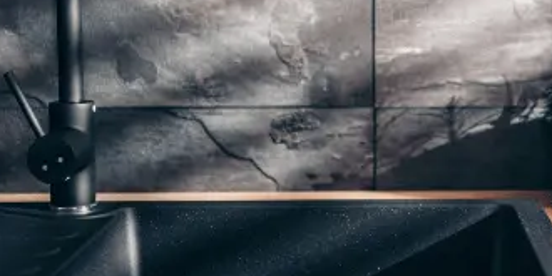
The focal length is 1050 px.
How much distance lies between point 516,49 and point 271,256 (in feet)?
1.43

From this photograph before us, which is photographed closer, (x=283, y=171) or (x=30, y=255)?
(x=30, y=255)

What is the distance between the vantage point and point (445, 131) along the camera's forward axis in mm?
1438

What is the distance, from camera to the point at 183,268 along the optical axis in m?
1.35

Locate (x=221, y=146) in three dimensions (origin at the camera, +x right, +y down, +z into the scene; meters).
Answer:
(-0.07, 0.01, 1.47)

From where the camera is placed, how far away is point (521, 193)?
1.42m

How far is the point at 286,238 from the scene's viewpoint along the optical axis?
1.33 metres

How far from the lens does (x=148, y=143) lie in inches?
58.2

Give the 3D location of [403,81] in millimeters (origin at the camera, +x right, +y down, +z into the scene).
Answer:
(175, -78, 1436)

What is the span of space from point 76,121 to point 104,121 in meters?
0.17

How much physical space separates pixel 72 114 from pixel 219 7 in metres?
0.26

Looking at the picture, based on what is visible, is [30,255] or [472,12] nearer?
[30,255]

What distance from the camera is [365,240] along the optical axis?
4.35 feet

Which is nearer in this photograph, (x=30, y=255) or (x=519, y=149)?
(x=30, y=255)

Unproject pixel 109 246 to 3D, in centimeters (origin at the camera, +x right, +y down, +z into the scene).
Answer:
(-20, 13, 130)

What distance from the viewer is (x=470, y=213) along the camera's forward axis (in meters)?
1.31

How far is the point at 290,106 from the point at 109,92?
0.25 meters

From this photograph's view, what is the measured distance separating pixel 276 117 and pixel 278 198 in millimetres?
114

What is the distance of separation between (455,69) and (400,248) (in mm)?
271

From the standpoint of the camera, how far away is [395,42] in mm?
1430

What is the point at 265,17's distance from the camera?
145cm
